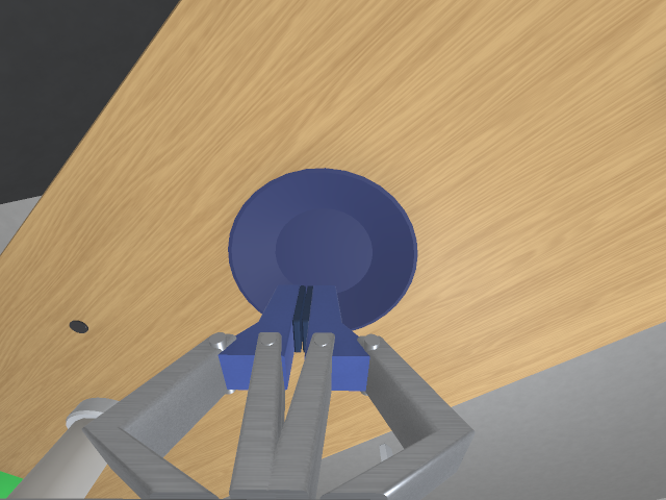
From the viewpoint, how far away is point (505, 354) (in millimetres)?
288

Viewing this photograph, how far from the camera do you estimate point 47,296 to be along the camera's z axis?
248 millimetres

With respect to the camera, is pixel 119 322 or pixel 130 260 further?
pixel 119 322

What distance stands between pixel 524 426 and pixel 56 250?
2.633 metres

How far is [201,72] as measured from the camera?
16.2cm

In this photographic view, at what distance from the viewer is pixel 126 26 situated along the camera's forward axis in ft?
1.639

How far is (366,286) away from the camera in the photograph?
23.3 cm

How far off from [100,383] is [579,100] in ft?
1.921

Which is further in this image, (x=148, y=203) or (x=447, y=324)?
(x=447, y=324)

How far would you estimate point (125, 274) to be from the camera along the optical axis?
0.235 m

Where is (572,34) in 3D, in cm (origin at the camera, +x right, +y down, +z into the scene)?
(15.7, -14.1, 15.3)

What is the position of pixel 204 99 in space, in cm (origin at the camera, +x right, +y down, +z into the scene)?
(-9.3, -10.9, 16.9)

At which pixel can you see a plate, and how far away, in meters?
(325, 242), 0.215 meters

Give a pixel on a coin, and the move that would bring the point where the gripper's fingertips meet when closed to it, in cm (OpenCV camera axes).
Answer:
(78, 326), offset (-27.6, 6.4, 16.0)

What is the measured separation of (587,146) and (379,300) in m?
0.207

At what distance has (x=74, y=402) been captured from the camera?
13.03 inches

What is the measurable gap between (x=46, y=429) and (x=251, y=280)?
0.468 meters

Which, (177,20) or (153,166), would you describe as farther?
(153,166)

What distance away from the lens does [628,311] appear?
0.845 feet
